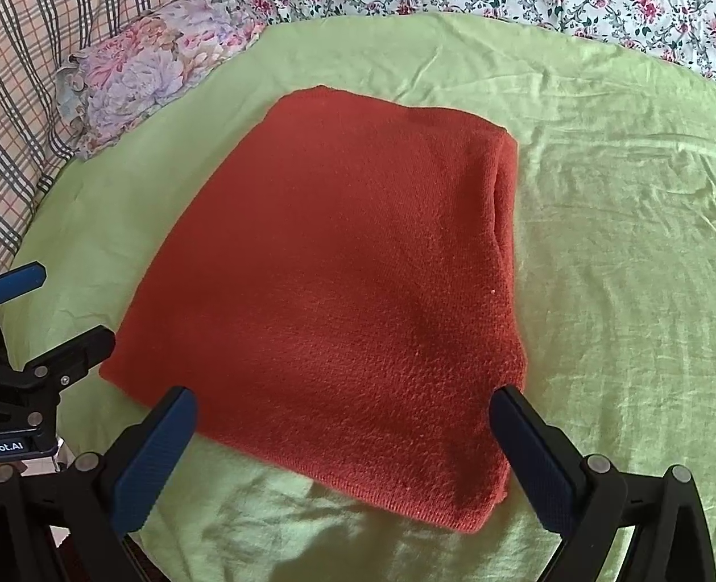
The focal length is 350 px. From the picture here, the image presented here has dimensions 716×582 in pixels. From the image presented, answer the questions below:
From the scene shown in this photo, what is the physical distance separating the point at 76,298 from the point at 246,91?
14.93 inches

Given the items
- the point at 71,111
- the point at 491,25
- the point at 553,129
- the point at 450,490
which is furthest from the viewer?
the point at 71,111

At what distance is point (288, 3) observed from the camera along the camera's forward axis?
50.5 cm

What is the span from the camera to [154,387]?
17.1cm

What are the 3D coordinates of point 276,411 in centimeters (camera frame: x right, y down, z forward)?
(-3.7, 5.5, 15.0)

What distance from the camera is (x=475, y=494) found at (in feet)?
0.355

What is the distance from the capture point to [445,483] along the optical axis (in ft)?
0.376

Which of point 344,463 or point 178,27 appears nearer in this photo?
point 344,463

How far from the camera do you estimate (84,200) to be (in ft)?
1.225

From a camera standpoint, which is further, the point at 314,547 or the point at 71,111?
the point at 71,111

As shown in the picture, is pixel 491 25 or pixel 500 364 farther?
pixel 491 25

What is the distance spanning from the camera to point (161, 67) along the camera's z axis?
496 mm

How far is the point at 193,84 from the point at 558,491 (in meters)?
0.745

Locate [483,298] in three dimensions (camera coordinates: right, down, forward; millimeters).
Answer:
(58, 4, 154)

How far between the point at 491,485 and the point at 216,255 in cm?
19.3

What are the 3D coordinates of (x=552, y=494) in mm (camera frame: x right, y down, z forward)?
(48, 50, 65)

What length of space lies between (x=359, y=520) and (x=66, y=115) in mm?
795

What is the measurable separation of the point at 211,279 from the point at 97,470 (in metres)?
0.151

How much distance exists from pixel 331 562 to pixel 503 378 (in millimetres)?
114

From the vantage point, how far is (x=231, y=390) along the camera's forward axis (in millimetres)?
161

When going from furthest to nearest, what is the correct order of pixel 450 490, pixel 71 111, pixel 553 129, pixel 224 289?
pixel 71 111, pixel 553 129, pixel 224 289, pixel 450 490

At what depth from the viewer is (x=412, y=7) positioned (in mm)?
431

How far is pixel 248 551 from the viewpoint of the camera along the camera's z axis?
0.449ft
